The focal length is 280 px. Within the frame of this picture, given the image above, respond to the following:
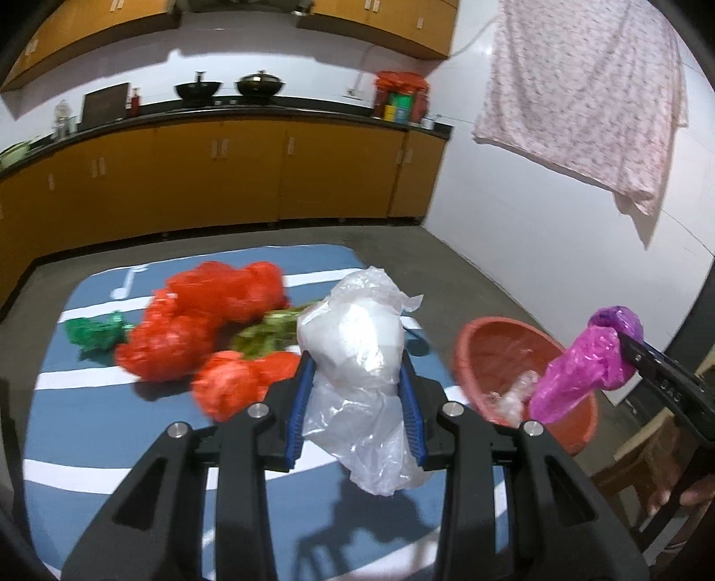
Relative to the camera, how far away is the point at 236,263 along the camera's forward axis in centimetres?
43.3

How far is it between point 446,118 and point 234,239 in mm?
1711

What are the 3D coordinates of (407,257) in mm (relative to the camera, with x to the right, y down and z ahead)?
(315, -213, 1662)

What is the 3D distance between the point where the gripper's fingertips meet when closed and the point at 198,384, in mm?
151

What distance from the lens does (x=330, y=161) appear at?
151.3 centimetres

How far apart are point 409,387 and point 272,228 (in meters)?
1.71

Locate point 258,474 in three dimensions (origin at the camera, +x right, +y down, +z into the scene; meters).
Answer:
(-0.022, 0.042, 0.050)

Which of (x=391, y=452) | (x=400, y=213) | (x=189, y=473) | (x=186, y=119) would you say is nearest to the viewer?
(x=189, y=473)

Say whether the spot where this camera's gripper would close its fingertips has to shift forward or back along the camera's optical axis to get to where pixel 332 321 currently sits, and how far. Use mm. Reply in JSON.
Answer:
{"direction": "back", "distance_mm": 21}

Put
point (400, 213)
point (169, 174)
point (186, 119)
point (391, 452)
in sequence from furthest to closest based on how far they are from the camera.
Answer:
point (400, 213), point (169, 174), point (186, 119), point (391, 452)

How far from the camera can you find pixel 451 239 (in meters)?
1.89

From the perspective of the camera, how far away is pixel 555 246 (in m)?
1.17

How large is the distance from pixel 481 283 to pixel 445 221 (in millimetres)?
581

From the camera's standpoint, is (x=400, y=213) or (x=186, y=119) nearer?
(x=186, y=119)

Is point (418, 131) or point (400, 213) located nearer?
point (418, 131)

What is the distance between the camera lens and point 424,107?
1.76 meters

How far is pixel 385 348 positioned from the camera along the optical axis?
103 millimetres

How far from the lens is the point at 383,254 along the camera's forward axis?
5.298 ft

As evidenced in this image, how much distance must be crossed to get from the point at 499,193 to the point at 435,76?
1182mm

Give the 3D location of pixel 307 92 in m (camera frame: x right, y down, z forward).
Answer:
(-0.358, -1.461, 1.608)

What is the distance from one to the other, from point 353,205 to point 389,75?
114.3 centimetres

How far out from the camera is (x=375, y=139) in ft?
5.02

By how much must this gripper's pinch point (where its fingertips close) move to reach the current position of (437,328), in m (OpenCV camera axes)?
(0.355, 0.126, 1.030)

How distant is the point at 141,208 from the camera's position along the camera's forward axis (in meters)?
1.15

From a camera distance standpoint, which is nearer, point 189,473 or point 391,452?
point 189,473

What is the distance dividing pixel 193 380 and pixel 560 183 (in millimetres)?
1618

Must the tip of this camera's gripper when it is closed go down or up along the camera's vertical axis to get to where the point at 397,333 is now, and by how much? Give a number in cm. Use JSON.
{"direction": "up", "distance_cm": 1.8}
